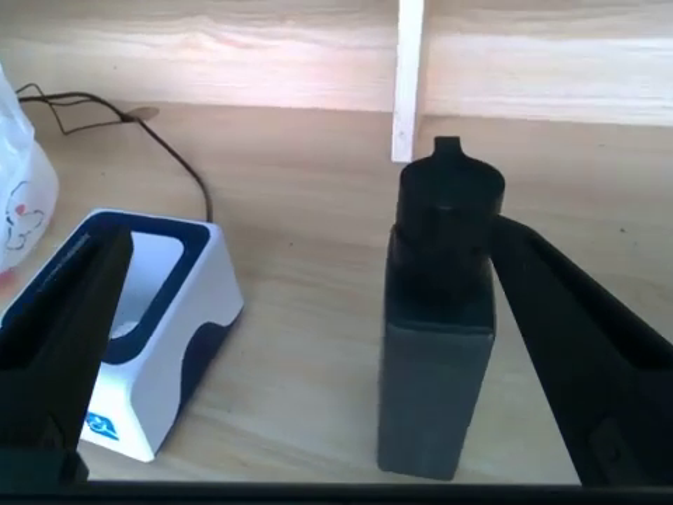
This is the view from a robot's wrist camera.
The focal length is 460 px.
Consider the dark bottle. Is the white desk scanner to its right or its left in the image? left
What depth direction, closer to the camera or farther from it, takes the white desk scanner to the dark bottle? closer
Quick check: is the dark bottle less than 0.05 m wide? True or false? true
